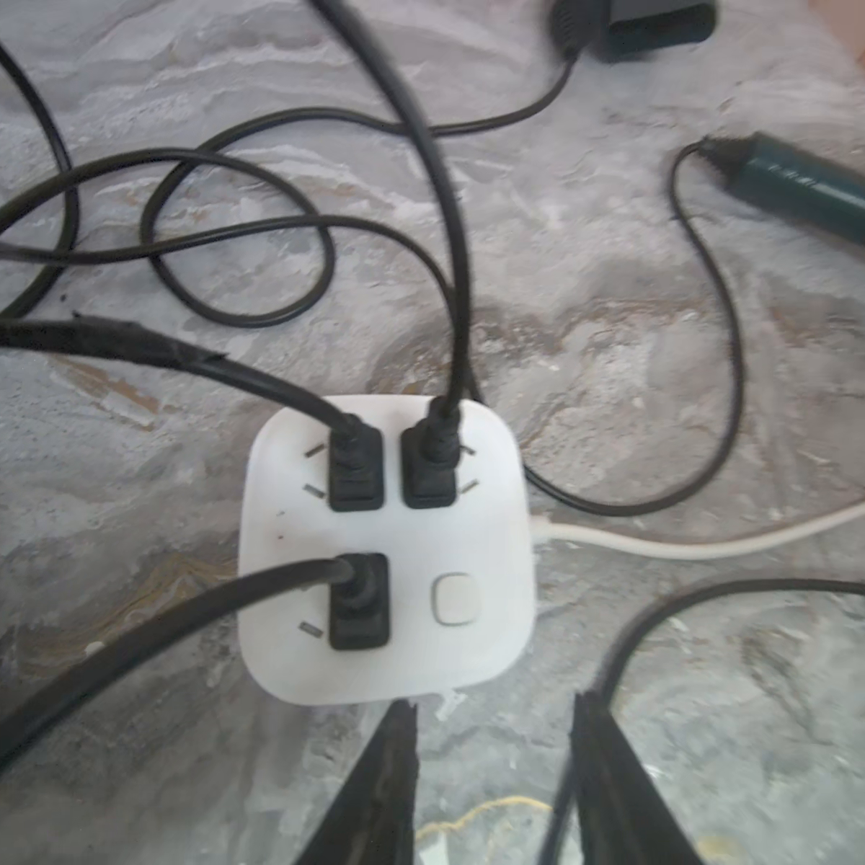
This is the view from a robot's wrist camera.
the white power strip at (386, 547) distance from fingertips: 0.076 metres
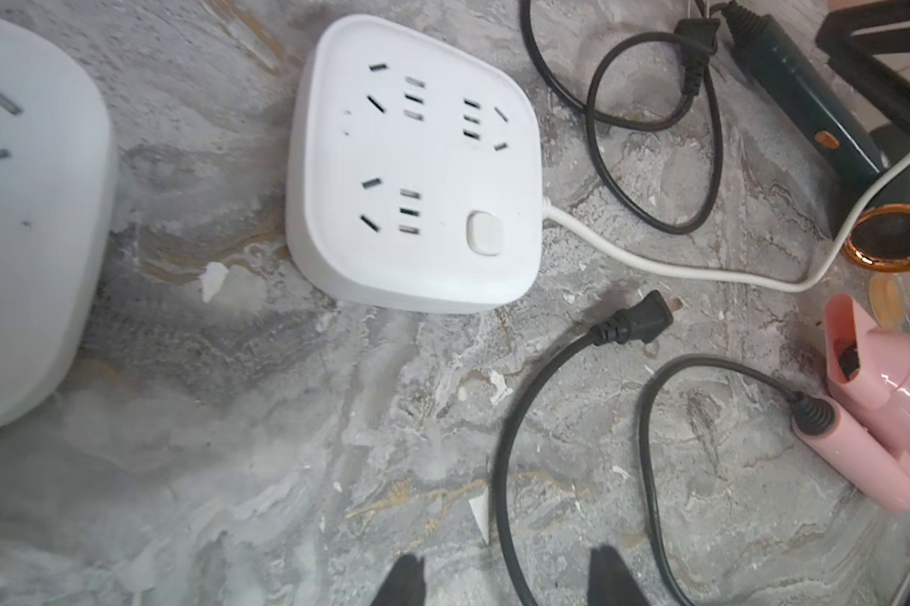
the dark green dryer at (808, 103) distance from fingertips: 0.415 metres
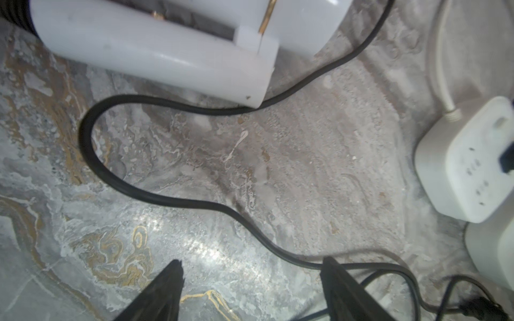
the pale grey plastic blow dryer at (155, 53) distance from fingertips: 0.118 metres
